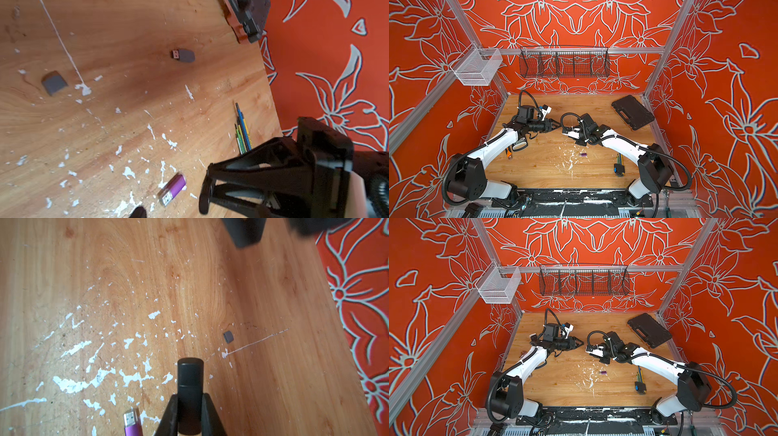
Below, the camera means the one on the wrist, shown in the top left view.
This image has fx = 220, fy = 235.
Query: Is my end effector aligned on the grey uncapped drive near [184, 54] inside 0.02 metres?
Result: nope
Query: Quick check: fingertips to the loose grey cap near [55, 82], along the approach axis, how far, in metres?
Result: 0.139 metres
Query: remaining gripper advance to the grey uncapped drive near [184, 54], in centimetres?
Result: 30.4 centimetres
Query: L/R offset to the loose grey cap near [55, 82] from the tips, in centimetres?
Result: left by 14.7 centimetres
